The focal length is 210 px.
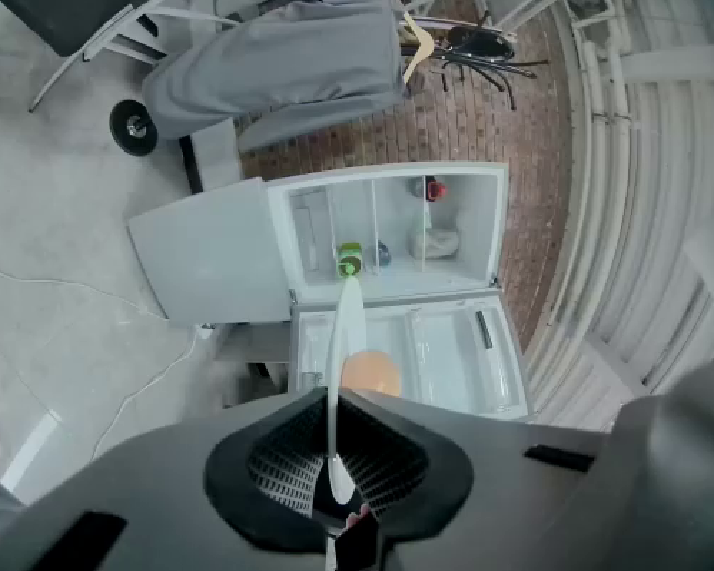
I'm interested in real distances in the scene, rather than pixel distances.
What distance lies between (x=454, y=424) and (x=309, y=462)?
0.227ft

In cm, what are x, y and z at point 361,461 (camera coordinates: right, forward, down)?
(0.4, 8.3, 8.0)

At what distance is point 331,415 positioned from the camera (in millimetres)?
95

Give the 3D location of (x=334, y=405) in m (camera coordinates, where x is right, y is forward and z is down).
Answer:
(-0.010, 0.096, 0.058)

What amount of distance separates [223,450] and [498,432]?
85 mm

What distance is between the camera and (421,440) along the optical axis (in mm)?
59

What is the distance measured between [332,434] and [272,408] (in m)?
0.038

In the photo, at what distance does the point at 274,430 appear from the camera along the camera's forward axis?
6.1cm

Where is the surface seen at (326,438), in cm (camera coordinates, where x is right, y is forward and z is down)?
(-1.4, 9.6, 7.8)

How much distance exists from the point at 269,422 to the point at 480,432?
7.1 centimetres

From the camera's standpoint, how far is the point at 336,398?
0.317 feet

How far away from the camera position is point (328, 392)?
97 mm

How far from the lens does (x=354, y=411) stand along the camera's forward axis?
0.086m

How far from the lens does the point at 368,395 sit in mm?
96

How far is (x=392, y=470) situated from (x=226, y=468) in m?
0.058

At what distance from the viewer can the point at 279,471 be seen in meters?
0.064

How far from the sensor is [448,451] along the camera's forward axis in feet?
0.171
